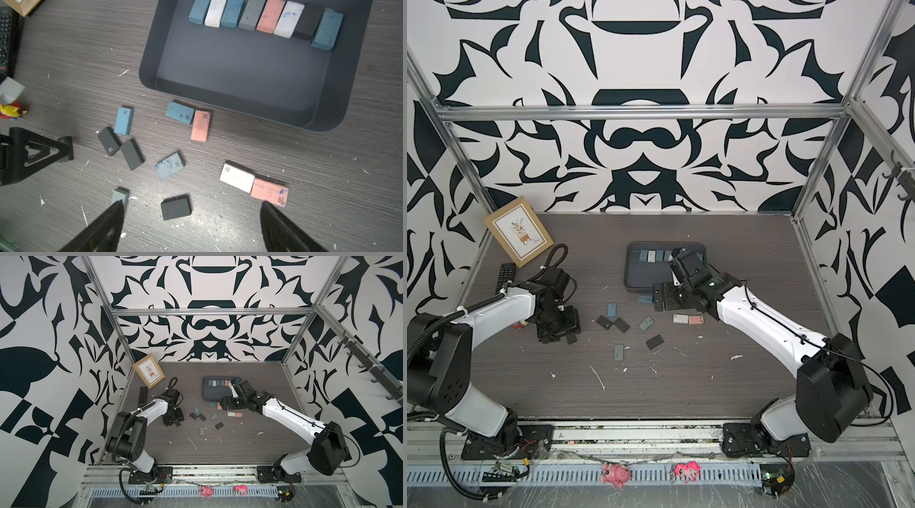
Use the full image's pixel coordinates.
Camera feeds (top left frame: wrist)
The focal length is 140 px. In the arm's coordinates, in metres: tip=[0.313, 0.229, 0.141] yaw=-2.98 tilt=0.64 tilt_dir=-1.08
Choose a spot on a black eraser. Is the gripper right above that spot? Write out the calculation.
Black eraser: at (175, 207)
Where the gripper would land: (215, 173)
Offset right in the image ≈ -0.063 m
Offset up in the image ≈ -0.049 m
Image right, in the arm's axes = (cos(yaw), sin(yaw)) = (cos(-2.98), sin(-2.98)) = (-0.987, -0.161)
Image up, in the arm's axes = (-sin(yaw), cos(yaw)) = (0.161, -0.987)
Move = offset right × image right + offset up × image up = -0.063 × (-0.987, -0.161) + (-0.049) × (0.161, -0.987) = (0.054, 0.059) m
Goal = tip + move = (0.313, 0.229) + (0.054, 0.059) = (0.367, 0.288) m
Length of the move = √(0.054² + 0.059²) = 0.080 m
Lined up (within 0.02 m)? 0.080 ≥ 0.02, so no
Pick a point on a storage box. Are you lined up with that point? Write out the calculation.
Storage box: at (239, 72)
Where the gripper would land: (215, 173)
Offset right in the image ≈ 0.040 m
Offset up in the image ≈ 0.146 m
Image right, in the arm's axes = (cos(yaw), sin(yaw)) = (cos(-2.98), sin(-2.98)) = (-0.987, -0.161)
Image up, in the arm's axes = (-sin(yaw), cos(yaw)) = (0.161, -0.987)
Move = offset right × image right + offset up × image up = 0.040 × (-0.987, -0.161) + 0.146 × (0.161, -0.987) = (-0.016, -0.151) m
Goal = tip + move = (0.313, 0.229) + (-0.016, -0.151) = (0.297, 0.078) m
Length of the move = √((-0.016)² + (-0.151)²) = 0.152 m
Lined up (within 0.02 m)? 0.152 ≥ 0.02, so no
